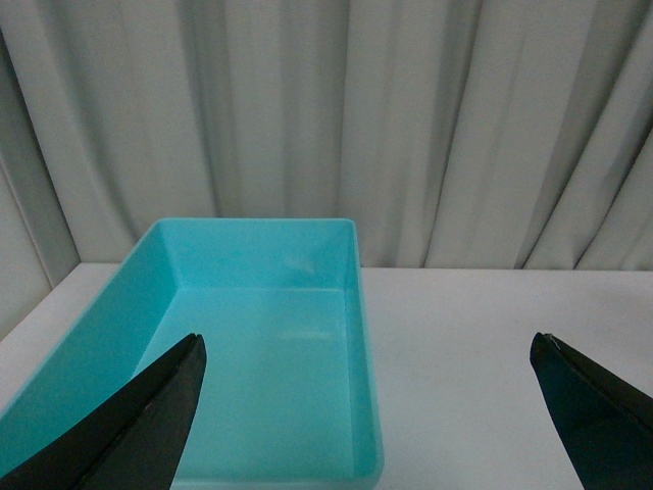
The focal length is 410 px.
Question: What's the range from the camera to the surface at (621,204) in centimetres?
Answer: 51.1 centimeters

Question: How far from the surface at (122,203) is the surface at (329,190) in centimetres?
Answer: 27.4 centimeters

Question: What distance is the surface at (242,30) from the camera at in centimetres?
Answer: 41.0 centimeters

